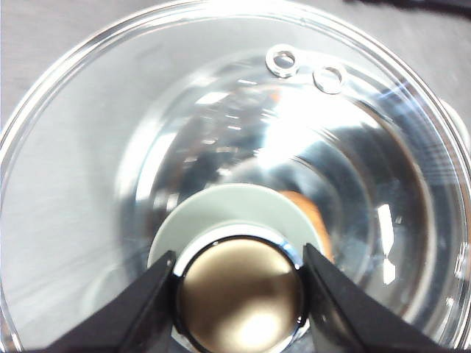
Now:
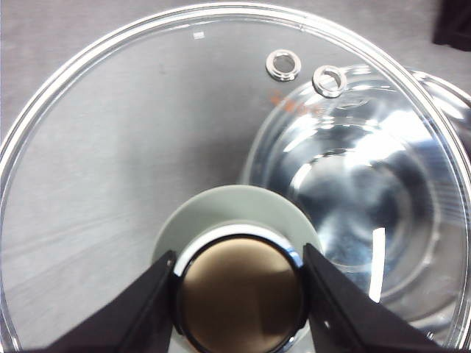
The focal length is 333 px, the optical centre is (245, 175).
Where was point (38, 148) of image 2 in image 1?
out of view
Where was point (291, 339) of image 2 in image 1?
moved
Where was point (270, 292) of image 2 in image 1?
moved
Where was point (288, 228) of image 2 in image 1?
moved
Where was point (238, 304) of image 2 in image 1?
moved
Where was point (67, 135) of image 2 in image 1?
out of view
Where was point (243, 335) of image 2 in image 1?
moved
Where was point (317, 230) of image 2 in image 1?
hidden
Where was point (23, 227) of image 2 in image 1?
out of view
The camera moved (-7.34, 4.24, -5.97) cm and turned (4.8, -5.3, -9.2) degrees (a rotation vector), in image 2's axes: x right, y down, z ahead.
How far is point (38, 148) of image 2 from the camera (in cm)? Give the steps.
In image 1: out of view, so can't triangulate
Depth ≈ 42.1 cm
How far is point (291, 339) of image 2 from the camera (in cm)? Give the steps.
In image 1: it moved, so can't triangulate
Depth ≈ 10.2 cm
